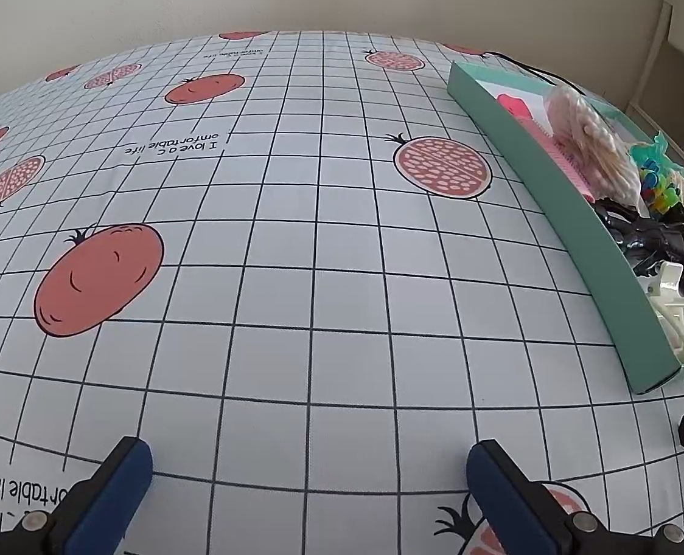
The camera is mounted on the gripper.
Checking the tray at [571, 234] against the surface at [28, 377], the one with less depth is the surface at [28, 377].
The real-world distance between the pomegranate-print cloth at [249, 284] and the tray at [571, 234] is approximately 16.6 cm.
Measured from the camera, the pomegranate-print cloth at [249, 284] is 14.8 cm away.
Seen from the camera, the surface at [378, 489] lies at a depth of 10.1 cm.
The distance between the camera and the surface at [285, 451] comes out to 10.7 cm.
